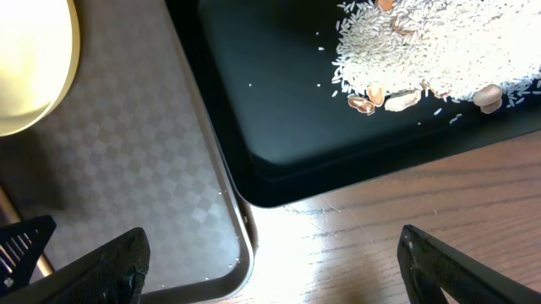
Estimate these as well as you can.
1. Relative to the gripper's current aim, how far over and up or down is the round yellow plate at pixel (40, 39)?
Left by 201 mm, up by 61 mm.
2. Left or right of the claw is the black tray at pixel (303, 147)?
Right.
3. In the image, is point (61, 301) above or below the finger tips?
Below.
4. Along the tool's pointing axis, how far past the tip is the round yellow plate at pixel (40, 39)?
~184 mm.
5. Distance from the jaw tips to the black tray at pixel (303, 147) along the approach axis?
~144 mm.
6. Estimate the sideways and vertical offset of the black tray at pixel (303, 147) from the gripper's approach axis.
Right by 29 mm, down by 24 mm.
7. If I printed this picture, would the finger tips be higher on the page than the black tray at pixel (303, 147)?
No.
